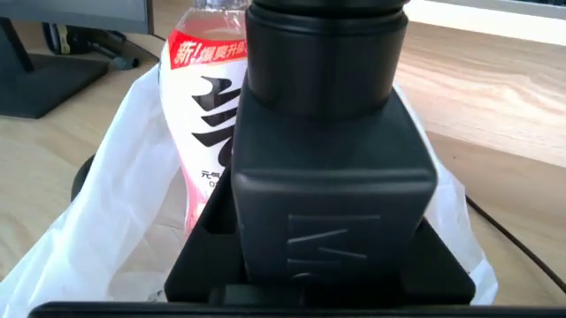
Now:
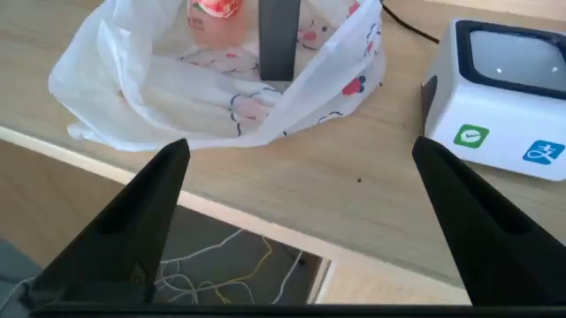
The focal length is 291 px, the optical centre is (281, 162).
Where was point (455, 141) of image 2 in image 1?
out of view
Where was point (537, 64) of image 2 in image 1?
out of view
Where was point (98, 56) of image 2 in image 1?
out of view
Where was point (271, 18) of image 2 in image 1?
out of view
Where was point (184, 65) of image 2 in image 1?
out of view
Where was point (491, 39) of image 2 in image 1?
out of view
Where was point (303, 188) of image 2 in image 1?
out of view
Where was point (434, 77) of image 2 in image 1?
out of view
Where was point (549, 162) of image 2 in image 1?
out of view
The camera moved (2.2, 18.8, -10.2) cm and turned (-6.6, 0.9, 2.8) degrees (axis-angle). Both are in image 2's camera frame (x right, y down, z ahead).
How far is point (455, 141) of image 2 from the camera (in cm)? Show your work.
Same point in image 1: out of view, so can't triangulate
Depth by eye ≈ 21.3 cm
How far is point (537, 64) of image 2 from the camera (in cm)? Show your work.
Same point in image 1: out of view, so can't triangulate
Depth by eye ≈ 21.5 cm
